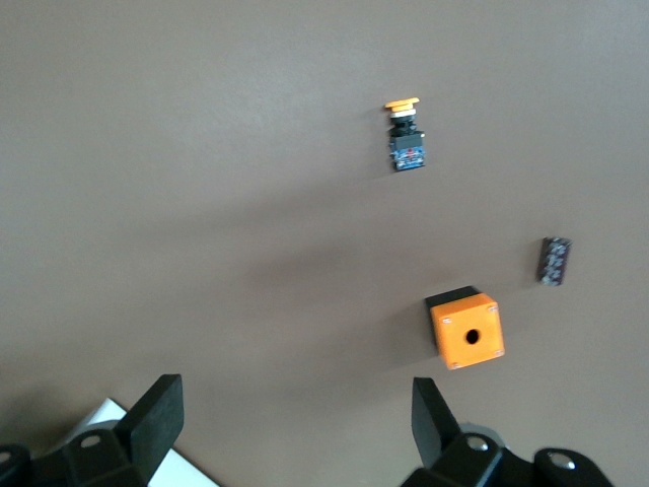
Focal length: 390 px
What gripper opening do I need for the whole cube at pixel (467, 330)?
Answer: Best guess: 81 mm.
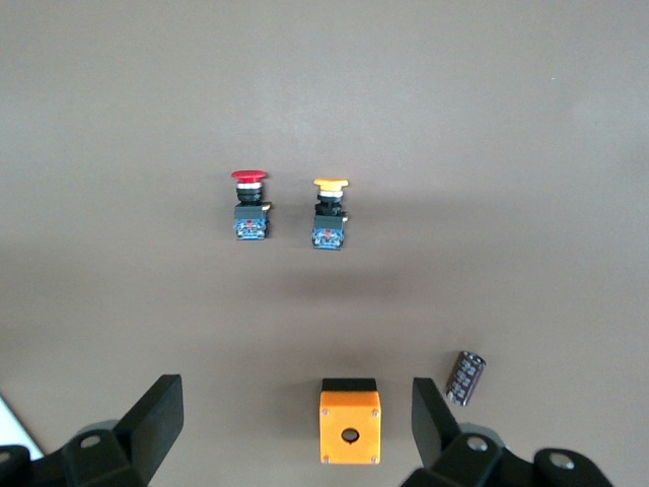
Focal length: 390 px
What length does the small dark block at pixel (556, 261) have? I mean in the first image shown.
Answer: 66 mm, roughly.
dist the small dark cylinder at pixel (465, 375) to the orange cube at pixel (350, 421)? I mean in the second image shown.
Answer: Looks like 154 mm.
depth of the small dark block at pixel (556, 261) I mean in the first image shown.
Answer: The camera is 520 mm from the small dark block at pixel (556, 261).
